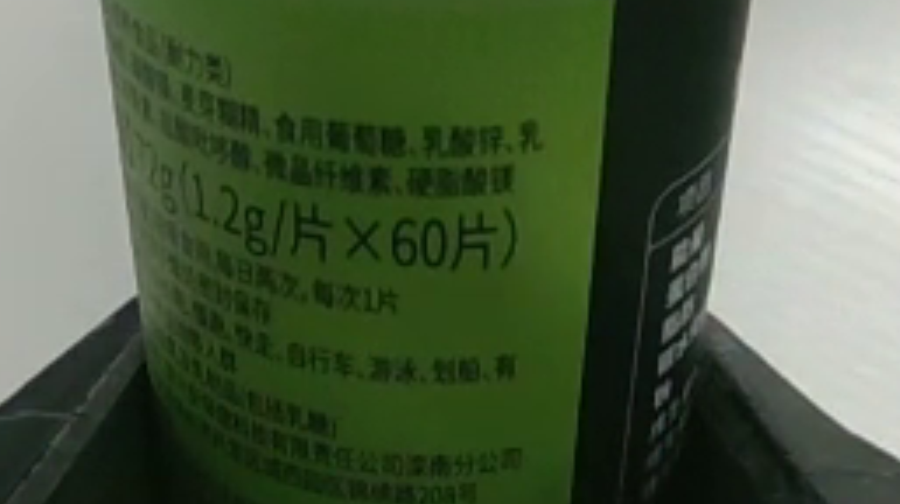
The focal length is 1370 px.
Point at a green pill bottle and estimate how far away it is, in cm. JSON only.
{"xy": [428, 29], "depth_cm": 8.1}
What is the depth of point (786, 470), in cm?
9.9
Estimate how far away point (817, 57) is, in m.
0.346
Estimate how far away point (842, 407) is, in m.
0.330
